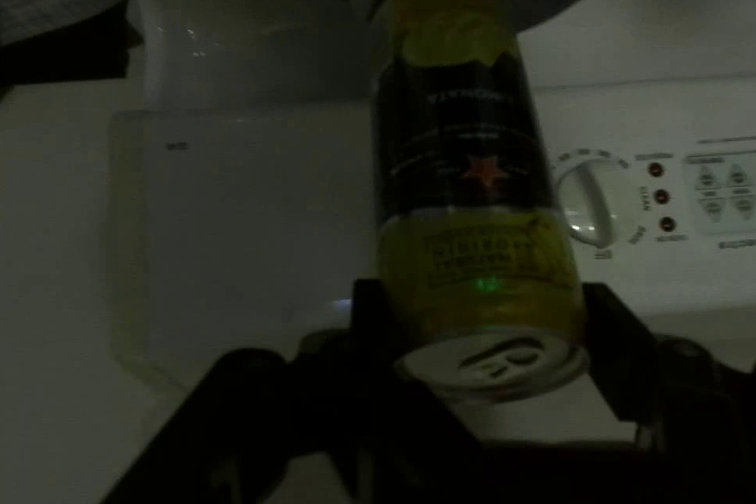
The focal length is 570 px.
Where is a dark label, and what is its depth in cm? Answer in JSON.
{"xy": [461, 158], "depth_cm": 15.2}
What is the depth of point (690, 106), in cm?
36.6
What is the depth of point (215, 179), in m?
0.34
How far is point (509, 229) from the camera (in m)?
0.14
